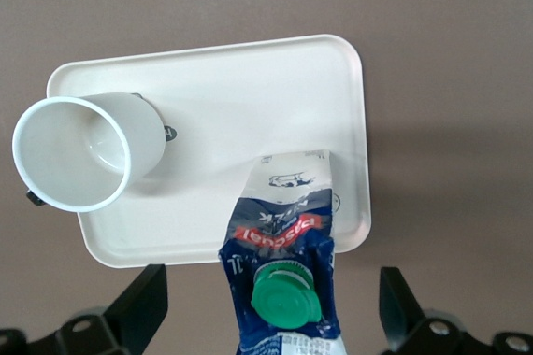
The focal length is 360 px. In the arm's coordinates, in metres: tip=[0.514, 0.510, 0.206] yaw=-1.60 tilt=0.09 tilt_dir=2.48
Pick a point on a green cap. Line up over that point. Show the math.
Green cap: at (284, 301)
Spot straight below the gripper: (283, 243)
Offset right in the picture ~ 0.003 m
Offset up in the picture ~ -0.019 m
Picture right, in the arm's axes = (cos(yaw), sin(yaw)) = (cos(-1.60), sin(-1.60)) = (-0.029, -1.000)
Picture up, in the arm's axes = (-sin(yaw), cos(yaw)) = (1.000, -0.029)
Move = offset right * picture right + offset up * picture up = 0.003 * (-0.029, -1.000) + (-0.019) * (1.000, -0.029) = (-0.019, -0.002) m
Goal = tip + move = (0.514, 0.510) + (-0.019, -0.002) = (0.495, 0.508) m
Length of the move = sqrt((-0.019)**2 + (-0.002)**2) = 0.019 m
Lined up before the move (within 0.02 m)? 0.019 < 0.02, so yes
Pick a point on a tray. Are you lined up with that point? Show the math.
Tray: at (235, 105)
Spot straight below the gripper: (283, 243)
Offset right in the picture ~ -0.063 m
Offset up in the picture ~ 0.060 m
Picture right, in the arm's axes = (cos(yaw), sin(yaw)) = (cos(-1.60), sin(-1.60)) = (-0.029, -1.000)
Picture up, in the arm's axes = (-sin(yaw), cos(yaw)) = (1.000, -0.029)
Move = offset right * picture right + offset up * picture up = -0.063 * (-0.029, -1.000) + 0.060 * (1.000, -0.029) = (0.062, 0.061) m
Goal = tip + move = (0.514, 0.510) + (0.062, 0.061) = (0.576, 0.571) m
Length of the move = sqrt(0.062**2 + 0.061**2) = 0.087 m
Lined up (within 0.02 m)? 0.087 >= 0.02, so no
